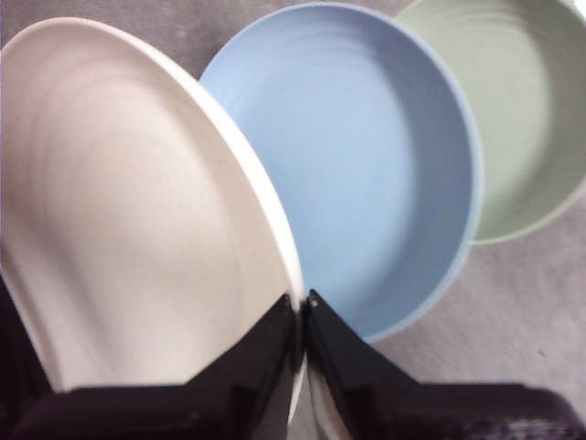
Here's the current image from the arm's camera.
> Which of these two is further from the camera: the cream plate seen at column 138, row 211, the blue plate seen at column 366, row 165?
The blue plate
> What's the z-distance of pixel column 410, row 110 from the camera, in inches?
9.2 inches
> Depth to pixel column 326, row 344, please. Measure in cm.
9.4 centimetres
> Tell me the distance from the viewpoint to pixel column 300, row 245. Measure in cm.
29.0 centimetres
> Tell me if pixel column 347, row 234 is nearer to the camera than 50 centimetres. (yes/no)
Yes
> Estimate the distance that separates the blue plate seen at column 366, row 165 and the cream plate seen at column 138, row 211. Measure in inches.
5.5 inches
